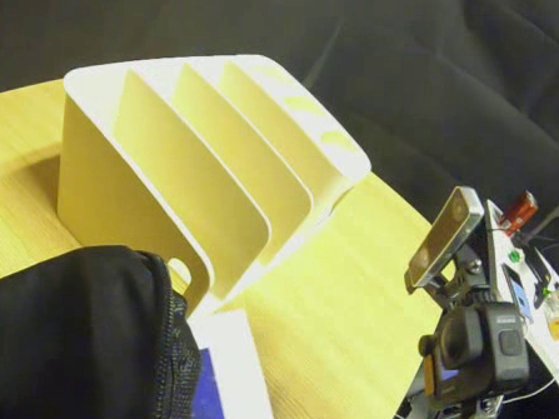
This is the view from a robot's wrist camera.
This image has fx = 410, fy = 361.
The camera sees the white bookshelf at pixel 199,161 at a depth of 35 centimeters.
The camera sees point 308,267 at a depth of 52 centimeters.
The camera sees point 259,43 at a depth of 80 centimeters.
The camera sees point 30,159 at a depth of 43 centimeters.
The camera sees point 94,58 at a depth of 58 centimeters.
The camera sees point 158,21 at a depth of 61 centimeters.
